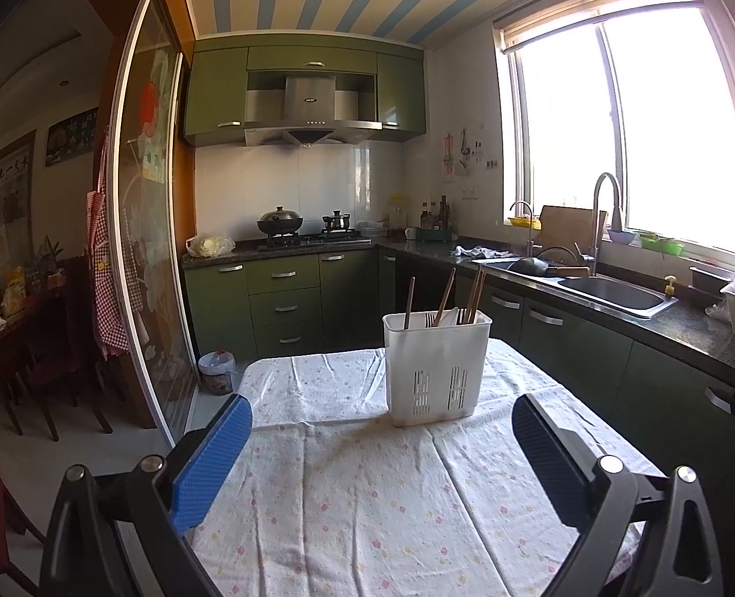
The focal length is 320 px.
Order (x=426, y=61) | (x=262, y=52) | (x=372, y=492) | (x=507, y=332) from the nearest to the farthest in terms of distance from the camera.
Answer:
(x=372, y=492) < (x=507, y=332) < (x=262, y=52) < (x=426, y=61)

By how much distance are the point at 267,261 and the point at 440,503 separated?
1788 millimetres

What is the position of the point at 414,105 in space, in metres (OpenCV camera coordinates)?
(0.342, -1.487, 2.090)

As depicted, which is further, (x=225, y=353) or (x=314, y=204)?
(x=314, y=204)

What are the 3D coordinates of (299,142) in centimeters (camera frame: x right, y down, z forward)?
(-51.3, -115.6, 210.9)

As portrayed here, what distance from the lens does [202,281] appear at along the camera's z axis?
1.76 meters

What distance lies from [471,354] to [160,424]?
122.3cm

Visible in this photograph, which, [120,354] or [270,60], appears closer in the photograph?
[120,354]

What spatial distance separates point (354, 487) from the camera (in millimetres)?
326

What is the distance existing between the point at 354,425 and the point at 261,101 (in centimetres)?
251.3

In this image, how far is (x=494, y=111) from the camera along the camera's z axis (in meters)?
1.57

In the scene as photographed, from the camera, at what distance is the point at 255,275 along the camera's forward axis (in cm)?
187.1

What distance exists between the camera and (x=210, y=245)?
1787 mm

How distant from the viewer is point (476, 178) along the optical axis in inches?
73.09

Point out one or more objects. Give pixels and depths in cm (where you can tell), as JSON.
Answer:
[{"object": "glass sliding door", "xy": [149, 241]}, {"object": "white plastic utensil holder", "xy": [438, 367], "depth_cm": 41.1}, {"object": "steel sink", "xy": [613, 293], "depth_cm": 94.5}, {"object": "wok", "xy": [280, 223], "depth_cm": 201.7}]

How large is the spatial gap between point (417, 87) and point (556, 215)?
153.8 cm

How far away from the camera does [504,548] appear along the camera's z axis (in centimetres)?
22.0

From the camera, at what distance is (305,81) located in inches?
72.79
